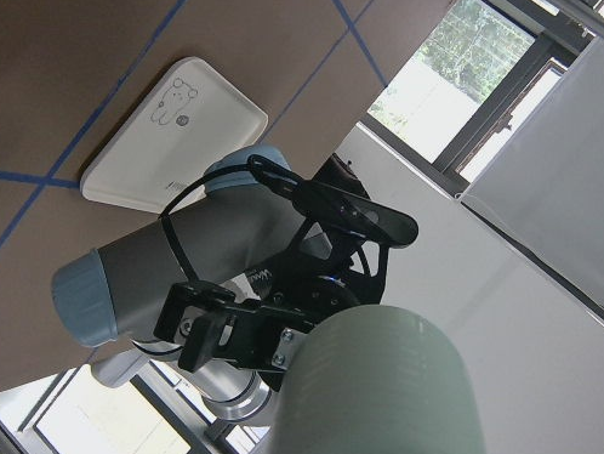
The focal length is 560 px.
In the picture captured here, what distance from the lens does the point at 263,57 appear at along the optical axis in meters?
0.807

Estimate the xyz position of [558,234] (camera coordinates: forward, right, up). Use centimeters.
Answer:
(225.3, 104.8, -3.3)

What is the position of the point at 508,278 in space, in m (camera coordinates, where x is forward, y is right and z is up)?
(2.289, 0.853, -0.213)

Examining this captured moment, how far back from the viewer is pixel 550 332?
224.2 cm

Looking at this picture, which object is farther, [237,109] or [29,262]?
[237,109]

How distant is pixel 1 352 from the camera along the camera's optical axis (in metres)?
0.838

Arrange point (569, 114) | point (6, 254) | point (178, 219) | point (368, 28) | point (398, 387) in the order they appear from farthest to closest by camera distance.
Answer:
1. point (569, 114)
2. point (368, 28)
3. point (6, 254)
4. point (178, 219)
5. point (398, 387)

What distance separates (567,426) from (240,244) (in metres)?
2.205

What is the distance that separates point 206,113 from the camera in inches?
31.11

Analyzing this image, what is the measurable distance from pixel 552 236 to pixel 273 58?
1809 mm

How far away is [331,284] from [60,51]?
0.341 metres

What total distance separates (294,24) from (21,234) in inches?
17.96

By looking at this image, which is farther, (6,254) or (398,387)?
(6,254)

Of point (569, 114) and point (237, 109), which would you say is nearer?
point (237, 109)

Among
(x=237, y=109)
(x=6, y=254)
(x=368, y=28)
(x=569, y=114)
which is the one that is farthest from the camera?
(x=569, y=114)

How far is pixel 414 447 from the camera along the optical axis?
16.0cm

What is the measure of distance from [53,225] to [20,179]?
0.386 ft

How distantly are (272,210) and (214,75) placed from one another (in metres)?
0.301

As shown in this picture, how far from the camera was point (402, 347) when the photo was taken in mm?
197

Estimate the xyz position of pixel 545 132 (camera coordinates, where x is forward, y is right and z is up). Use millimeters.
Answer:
(2228, 986, 381)

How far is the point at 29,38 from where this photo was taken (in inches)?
19.37

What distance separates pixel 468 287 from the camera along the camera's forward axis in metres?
2.341

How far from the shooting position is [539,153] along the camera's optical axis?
2246 mm
